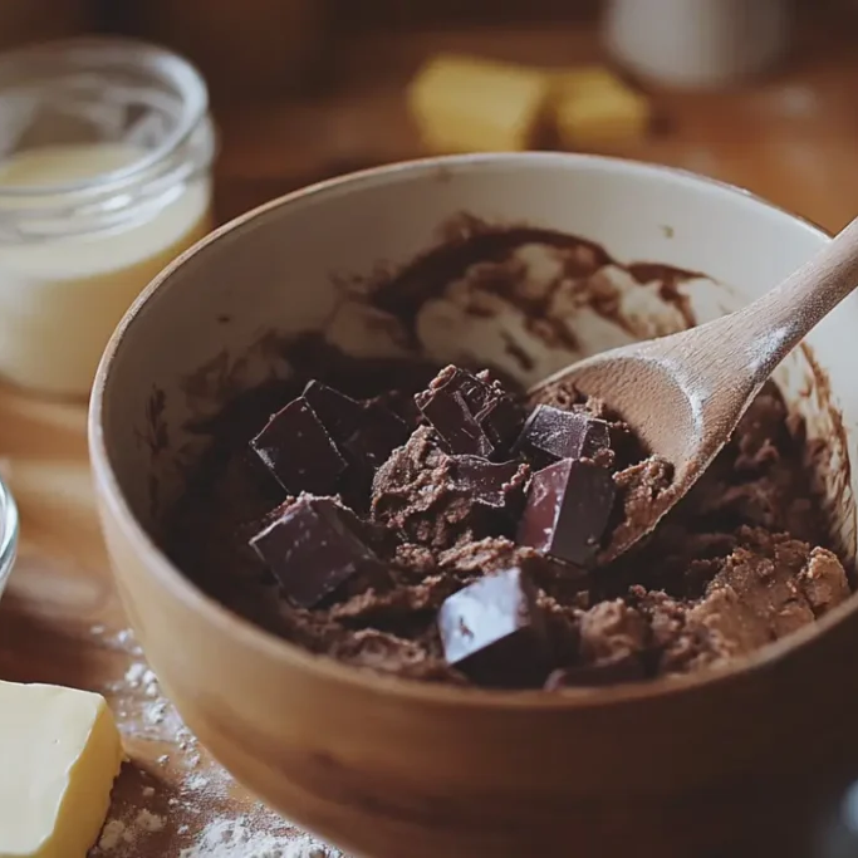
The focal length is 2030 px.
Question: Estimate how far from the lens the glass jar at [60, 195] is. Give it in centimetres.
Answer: 65.4 cm.

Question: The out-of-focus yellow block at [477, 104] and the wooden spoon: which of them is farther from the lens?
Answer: The out-of-focus yellow block.

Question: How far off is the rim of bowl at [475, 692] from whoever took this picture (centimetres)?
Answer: 43.2 cm.

